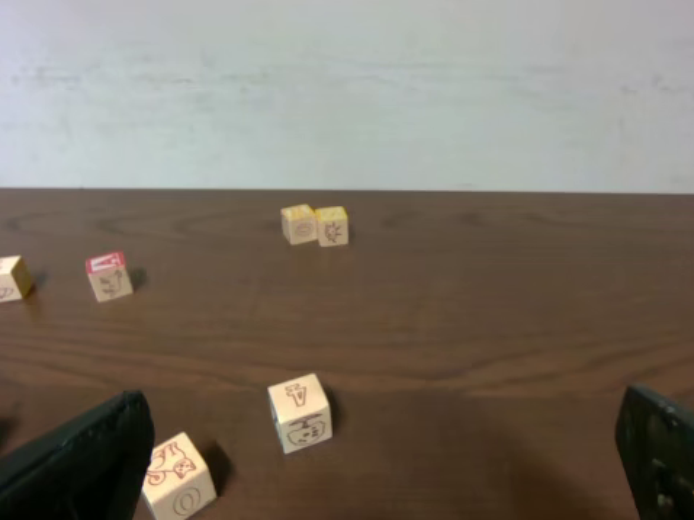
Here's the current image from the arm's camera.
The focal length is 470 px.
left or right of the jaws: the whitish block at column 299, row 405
left
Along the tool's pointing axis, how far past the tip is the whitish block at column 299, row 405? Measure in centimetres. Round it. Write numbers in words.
fourteen centimetres
